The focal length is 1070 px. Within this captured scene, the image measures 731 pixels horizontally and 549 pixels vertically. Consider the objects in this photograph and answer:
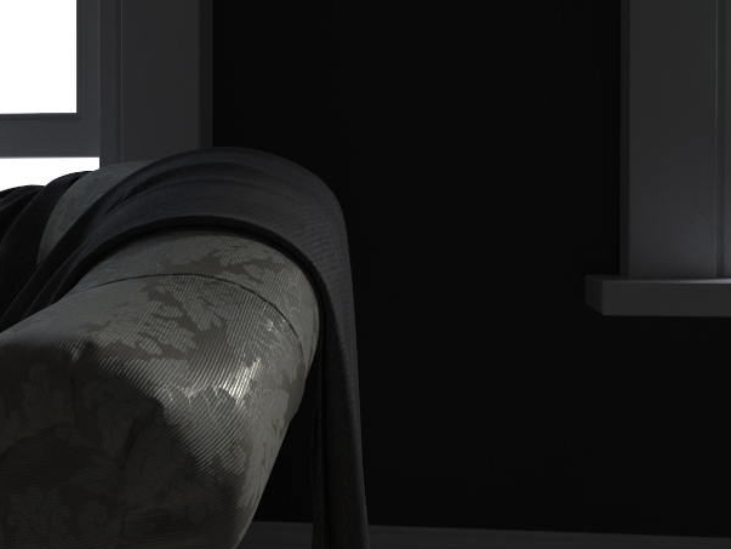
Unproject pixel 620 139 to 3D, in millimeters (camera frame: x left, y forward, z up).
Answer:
(-571, 2425, 303)

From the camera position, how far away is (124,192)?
148 cm

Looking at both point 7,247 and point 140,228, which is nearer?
point 140,228

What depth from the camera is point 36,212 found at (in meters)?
1.78

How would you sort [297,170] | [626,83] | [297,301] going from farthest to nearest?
[626,83] > [297,170] > [297,301]

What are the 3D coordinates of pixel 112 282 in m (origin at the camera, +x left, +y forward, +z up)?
(0.25, 1.04, -0.01)

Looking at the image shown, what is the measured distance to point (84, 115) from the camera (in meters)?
2.47

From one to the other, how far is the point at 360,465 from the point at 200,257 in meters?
0.30

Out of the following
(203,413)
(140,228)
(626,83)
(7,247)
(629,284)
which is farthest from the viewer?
(626,83)

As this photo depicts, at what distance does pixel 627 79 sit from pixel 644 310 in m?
0.52

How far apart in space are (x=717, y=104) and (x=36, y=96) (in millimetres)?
1543

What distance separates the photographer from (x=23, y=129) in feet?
8.16

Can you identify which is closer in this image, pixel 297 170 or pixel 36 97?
pixel 297 170

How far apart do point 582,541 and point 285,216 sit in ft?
5.03

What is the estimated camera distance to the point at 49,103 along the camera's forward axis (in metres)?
2.51

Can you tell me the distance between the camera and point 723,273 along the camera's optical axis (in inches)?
91.3

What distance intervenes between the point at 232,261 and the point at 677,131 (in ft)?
4.81

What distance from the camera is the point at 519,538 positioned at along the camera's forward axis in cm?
248

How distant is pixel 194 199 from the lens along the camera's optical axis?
4.08 feet

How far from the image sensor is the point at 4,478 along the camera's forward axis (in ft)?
2.75

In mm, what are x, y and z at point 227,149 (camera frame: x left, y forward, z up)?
(194, 1498, 175)

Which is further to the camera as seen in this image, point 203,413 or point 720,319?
point 720,319

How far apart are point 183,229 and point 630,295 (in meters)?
1.22
